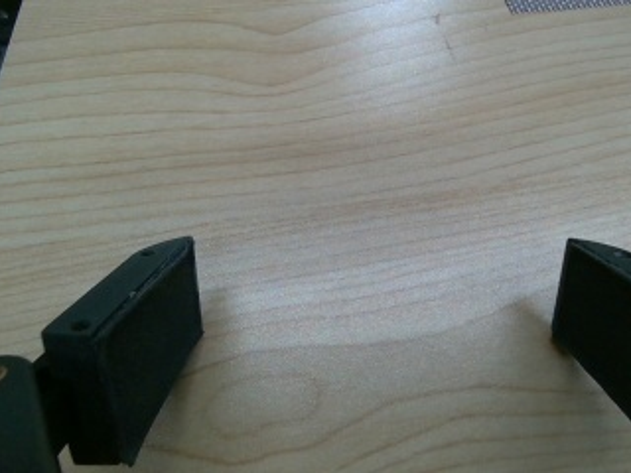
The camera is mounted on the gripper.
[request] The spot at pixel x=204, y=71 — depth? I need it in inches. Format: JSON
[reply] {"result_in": 6}
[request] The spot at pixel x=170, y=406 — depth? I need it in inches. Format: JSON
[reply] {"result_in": 4}
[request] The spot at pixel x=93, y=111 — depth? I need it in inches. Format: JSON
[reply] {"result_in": 5}
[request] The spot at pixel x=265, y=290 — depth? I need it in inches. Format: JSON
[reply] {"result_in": 4}
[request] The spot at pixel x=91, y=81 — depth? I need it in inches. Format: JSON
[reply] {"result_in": 6}
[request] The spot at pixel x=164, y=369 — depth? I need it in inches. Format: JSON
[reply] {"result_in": 3}
